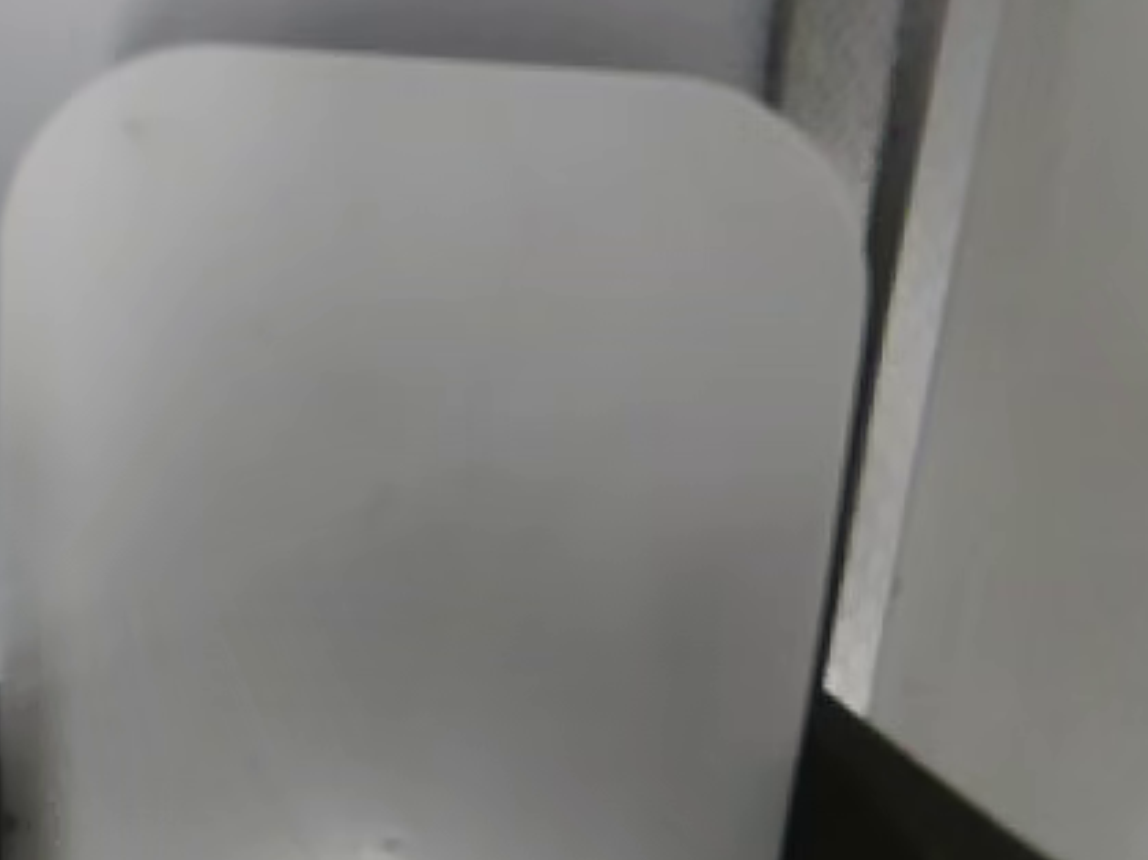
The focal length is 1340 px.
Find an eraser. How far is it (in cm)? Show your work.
Location: (423, 403)
Endpoints: (6, 620), (820, 620)
Apparent size = 820 - 6 = 814 px
Physical size ≈ 6.0 cm
Distance from the camera = focal length × physical size / apparent size = 1340 × 6.0 / 814 = 9.9 cm
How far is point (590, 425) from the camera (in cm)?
9.5
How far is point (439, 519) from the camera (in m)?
0.10
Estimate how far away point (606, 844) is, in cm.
10.3
